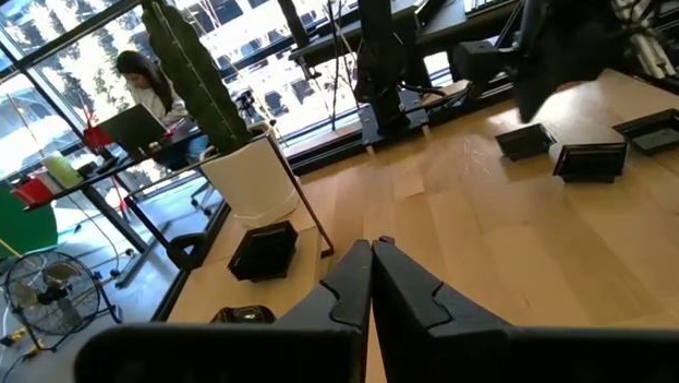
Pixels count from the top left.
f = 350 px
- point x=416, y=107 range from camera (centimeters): 67.3
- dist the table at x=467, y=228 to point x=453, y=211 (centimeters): 3.8
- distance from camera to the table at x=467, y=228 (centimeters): 40.6
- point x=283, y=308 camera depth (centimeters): 35.6
